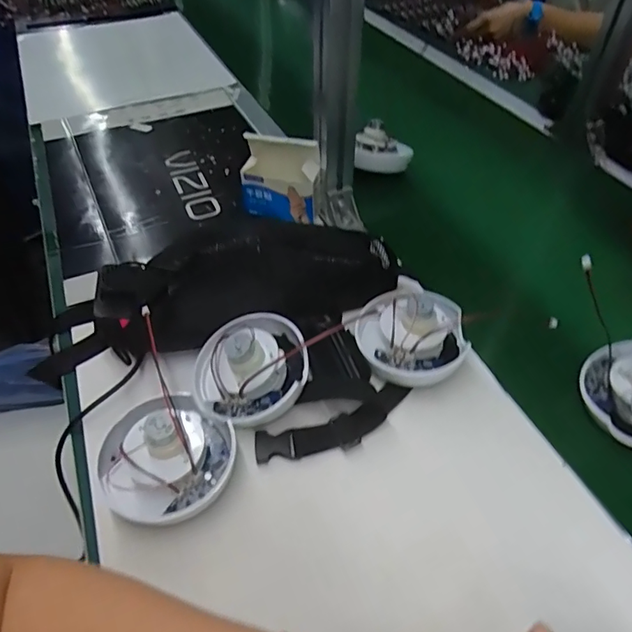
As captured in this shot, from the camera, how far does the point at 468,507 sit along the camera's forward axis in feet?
1.369

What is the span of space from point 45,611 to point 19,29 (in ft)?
4.160

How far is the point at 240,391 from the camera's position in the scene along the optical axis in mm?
428

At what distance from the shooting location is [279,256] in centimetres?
51.3

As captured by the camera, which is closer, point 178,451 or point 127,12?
point 178,451

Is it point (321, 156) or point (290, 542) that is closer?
point (290, 542)

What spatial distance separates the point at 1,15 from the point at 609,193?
4.323 feet

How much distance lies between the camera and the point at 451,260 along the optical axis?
3.478 feet

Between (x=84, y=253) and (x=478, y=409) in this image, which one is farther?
(x=84, y=253)

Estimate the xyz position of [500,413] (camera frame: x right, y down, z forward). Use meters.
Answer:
(0.159, 0.084, 0.429)

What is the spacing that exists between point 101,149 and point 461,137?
600mm

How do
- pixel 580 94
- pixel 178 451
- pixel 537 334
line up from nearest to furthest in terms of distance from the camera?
pixel 178 451 < pixel 580 94 < pixel 537 334

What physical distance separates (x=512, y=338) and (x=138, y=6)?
116.9cm

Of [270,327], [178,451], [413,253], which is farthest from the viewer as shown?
[413,253]

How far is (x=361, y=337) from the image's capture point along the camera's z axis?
0.492 m

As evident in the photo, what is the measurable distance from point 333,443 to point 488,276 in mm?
780

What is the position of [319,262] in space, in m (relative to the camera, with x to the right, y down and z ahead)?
(0.004, -0.056, 0.526)

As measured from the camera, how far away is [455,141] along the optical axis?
878mm

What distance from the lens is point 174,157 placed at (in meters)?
0.756

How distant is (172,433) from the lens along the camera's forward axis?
373 millimetres

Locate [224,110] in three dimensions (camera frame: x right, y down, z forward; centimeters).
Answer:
(-16.1, -36.1, 87.4)

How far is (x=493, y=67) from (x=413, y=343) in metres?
0.747

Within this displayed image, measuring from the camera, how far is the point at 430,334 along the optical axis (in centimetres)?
44.4
